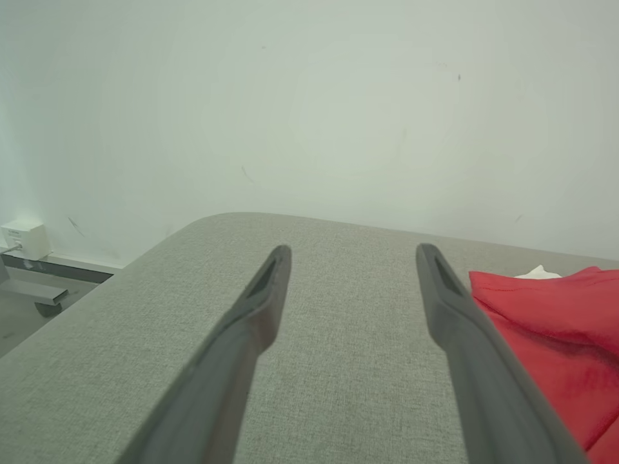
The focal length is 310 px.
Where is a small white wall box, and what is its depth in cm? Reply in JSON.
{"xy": [24, 232], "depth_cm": 75.0}
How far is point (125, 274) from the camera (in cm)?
36.3
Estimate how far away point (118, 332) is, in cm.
27.3
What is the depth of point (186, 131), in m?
0.645
